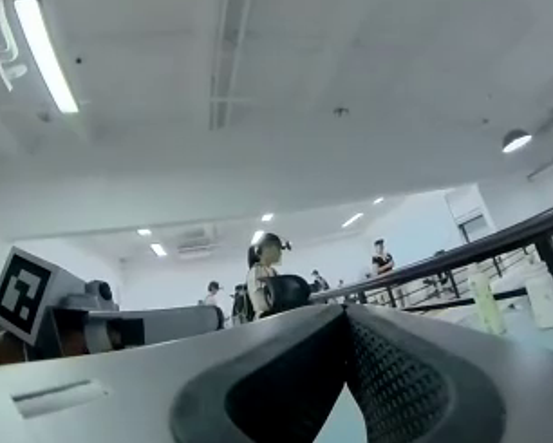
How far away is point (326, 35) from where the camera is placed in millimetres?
2571

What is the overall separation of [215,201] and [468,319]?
10.418 feet

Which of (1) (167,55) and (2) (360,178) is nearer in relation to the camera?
(1) (167,55)

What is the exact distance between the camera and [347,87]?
3.449 metres

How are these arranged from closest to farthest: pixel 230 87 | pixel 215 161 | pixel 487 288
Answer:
pixel 487 288 < pixel 230 87 < pixel 215 161

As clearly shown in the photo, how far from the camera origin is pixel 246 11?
2.015 m

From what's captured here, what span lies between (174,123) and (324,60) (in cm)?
212.1

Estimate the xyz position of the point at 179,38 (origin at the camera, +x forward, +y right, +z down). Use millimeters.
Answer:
(2301, -1022, -1686)

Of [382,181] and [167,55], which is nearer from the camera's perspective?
[167,55]

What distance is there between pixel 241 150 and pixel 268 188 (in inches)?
24.85

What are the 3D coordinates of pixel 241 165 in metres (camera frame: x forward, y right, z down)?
(3.673, -0.484, -0.733)

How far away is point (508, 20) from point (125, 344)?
15.057 feet

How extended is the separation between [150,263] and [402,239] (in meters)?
5.538

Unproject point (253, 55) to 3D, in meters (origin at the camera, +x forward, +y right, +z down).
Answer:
(2.761, -0.329, -1.832)

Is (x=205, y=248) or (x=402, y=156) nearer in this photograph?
(x=402, y=156)

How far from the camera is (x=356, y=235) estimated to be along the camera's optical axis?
19.196 feet

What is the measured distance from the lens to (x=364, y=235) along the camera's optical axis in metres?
5.807

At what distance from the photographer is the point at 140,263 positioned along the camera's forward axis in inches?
247.61

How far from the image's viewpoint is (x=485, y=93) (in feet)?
11.691

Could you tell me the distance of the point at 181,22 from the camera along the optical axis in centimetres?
213.2

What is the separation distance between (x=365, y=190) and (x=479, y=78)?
2.752m

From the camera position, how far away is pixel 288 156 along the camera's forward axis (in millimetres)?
3793

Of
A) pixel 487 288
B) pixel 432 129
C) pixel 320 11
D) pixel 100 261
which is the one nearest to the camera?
pixel 487 288
